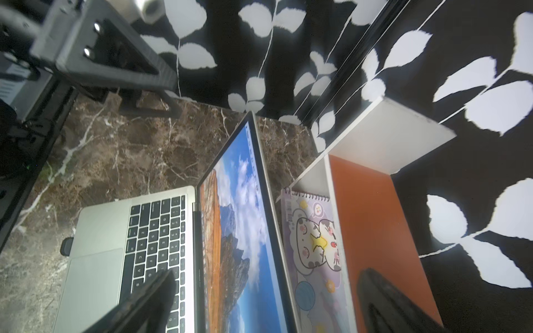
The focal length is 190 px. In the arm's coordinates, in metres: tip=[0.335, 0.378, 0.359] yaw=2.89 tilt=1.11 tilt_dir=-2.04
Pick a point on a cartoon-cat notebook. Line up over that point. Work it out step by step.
Cartoon-cat notebook: pixel (311, 246)
Going straight down, the gripper lands at: (202, 298)
Offset right in the image ≈ 0.187 m
Offset up in the image ≈ 0.080 m
Image right, in the arm's axes = (cos(yaw), sin(yaw)) = (cos(2.89), sin(2.89)) = (-0.969, 0.249)
Image up, in the arm's axes = (-sin(yaw), cos(yaw)) = (-0.249, -0.969)
Move = offset right * image right + offset up * image up = 0.187 * (-0.969, 0.249) + 0.080 * (-0.249, -0.969) = (-0.201, -0.031) m
Target = tip + move = (0.335, 0.378) + (-0.201, -0.031) = (0.134, 0.347) m
Length of the move = sqrt((-0.201)^2 + (-0.031)^2) = 0.203 m
Lined up to begin with (within 0.02 m)? 0.203 >= 0.02, so no
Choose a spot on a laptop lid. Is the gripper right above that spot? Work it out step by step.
Laptop lid: pixel (243, 301)
Going straight down, the gripper lands at: (202, 298)
Offset right in the image ≈ 0.027 m
Offset up in the image ≈ -0.006 m
Image right, in the arm's axes = (cos(yaw), sin(yaw)) = (cos(2.89), sin(2.89)) = (-0.969, 0.249)
Image up, in the arm's axes = (-sin(yaw), cos(yaw)) = (-0.249, -0.969)
Move = offset right * image right + offset up * image up = 0.027 * (-0.969, 0.249) + (-0.006) * (-0.249, -0.969) = (-0.025, 0.013) m
Target = tip + move = (0.335, 0.378) + (-0.025, 0.013) = (0.310, 0.391) m
Length of the move = sqrt((-0.025)^2 + 0.013^2) = 0.028 m
Lined up (within 0.02 m)? 0.028 >= 0.02, so no
